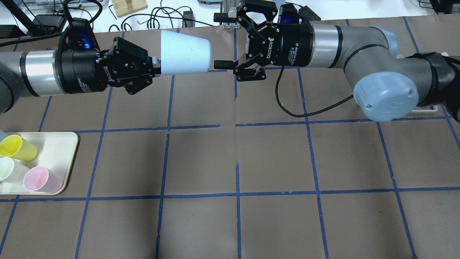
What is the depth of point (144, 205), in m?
0.788
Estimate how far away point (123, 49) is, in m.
0.403
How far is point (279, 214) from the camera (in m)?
0.753
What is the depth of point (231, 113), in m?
0.905
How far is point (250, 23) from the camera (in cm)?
42.1
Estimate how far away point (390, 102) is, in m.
0.363
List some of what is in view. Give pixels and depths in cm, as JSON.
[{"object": "cream plastic tray", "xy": [6, 187], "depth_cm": 83.1}, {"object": "wooden stand", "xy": [122, 8], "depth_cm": 126.0}, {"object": "cream white cup", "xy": [11, 170], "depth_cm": 78.2}]
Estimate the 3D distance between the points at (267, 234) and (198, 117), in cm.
44.9
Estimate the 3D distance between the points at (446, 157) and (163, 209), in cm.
91.0
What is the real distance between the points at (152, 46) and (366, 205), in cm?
73.1
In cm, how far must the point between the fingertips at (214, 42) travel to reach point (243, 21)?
6.9
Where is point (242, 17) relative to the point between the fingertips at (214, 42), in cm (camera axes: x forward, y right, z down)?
-4.6, 4.9, -2.6
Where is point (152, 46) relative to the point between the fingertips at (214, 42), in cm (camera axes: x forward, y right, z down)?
-5.2, -9.7, 2.5
